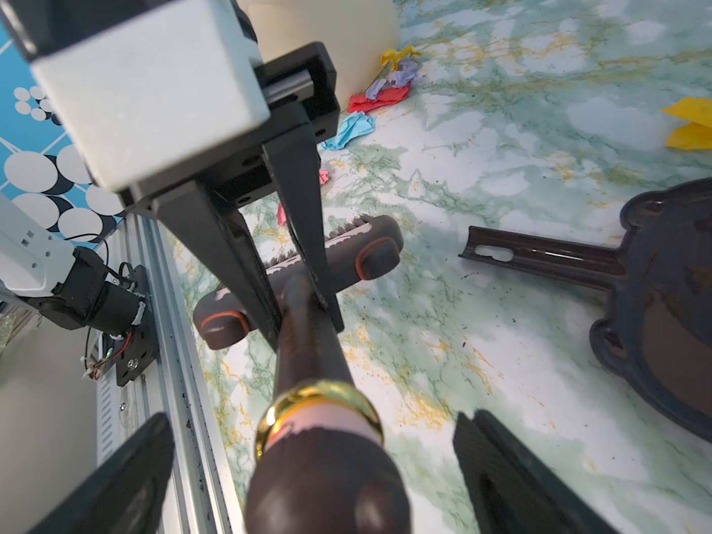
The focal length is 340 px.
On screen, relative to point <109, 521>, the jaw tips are higher.
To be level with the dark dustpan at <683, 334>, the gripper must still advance 9.4 cm.
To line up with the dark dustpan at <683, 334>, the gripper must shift right.
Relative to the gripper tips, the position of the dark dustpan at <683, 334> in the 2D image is higher.
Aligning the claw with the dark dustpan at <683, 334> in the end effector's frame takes 22.3 cm right and 5.6 cm down.
